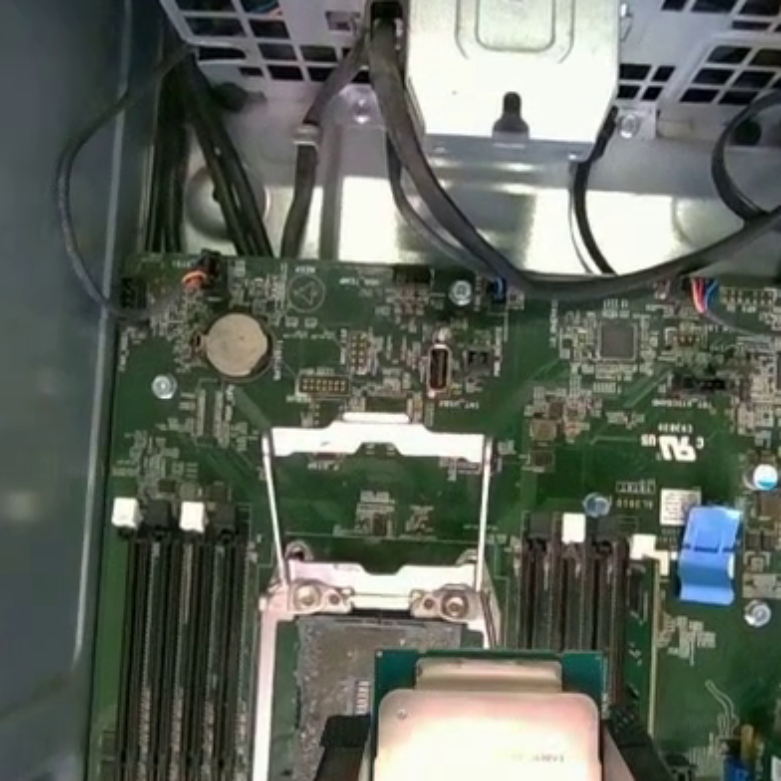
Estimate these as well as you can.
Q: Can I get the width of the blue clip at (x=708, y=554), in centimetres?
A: 1.7 cm
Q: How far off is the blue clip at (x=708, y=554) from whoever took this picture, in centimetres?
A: 25.0 cm
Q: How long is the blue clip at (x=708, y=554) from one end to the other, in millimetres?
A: 30 mm
